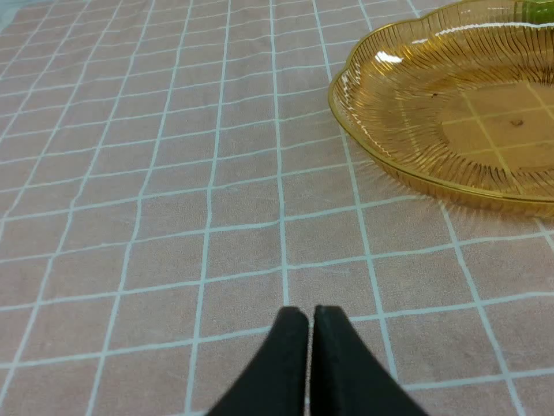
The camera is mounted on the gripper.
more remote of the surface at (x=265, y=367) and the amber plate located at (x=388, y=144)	amber plate located at (x=388, y=144)
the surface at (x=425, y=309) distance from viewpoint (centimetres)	26
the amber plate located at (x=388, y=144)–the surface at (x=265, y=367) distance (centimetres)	28
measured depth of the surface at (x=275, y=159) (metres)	0.37
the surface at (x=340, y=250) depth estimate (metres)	0.29
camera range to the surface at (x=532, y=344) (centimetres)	23
